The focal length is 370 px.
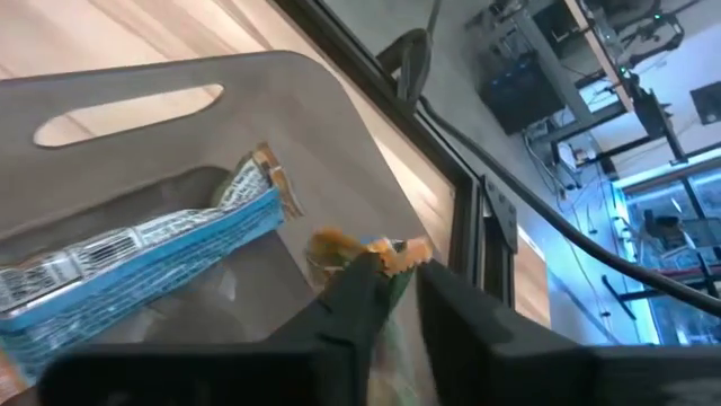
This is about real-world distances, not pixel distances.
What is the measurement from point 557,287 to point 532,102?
1.430 metres

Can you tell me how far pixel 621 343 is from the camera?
10.663 feet

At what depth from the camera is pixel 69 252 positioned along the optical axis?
115 millimetres

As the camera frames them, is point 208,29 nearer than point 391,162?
Yes

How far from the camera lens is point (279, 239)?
20.2cm

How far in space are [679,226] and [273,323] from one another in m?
5.364

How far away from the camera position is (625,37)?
302.4 centimetres

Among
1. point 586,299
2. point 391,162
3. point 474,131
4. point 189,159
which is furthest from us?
point 586,299

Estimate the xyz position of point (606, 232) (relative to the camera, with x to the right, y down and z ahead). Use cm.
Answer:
(272.1, 29.3, 401.4)

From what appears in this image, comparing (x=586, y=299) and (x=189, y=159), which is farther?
(x=586, y=299)

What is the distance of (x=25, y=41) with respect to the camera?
153 millimetres

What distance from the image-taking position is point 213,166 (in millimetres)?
190

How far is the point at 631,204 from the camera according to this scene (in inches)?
177.93

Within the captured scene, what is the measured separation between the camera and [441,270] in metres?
0.093

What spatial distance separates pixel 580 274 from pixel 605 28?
198.6 centimetres

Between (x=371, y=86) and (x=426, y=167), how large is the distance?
0.297 feet

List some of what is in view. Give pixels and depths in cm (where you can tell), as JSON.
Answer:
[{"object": "orange-ended bar", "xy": [372, 248]}, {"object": "light blue bar", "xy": [134, 259], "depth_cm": 12.8}]

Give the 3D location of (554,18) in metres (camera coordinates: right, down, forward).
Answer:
(1.453, -1.401, 2.711)
